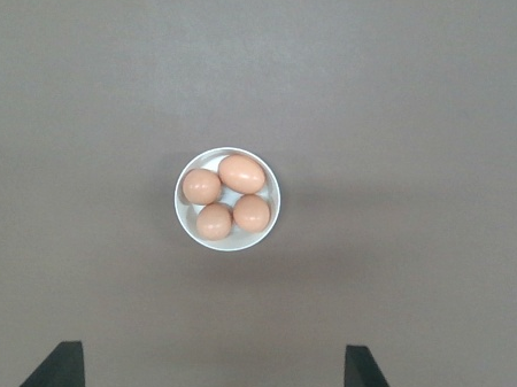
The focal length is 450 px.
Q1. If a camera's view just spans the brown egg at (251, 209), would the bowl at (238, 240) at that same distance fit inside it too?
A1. No

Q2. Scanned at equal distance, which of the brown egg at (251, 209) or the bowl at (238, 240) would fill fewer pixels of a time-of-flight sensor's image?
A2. The brown egg

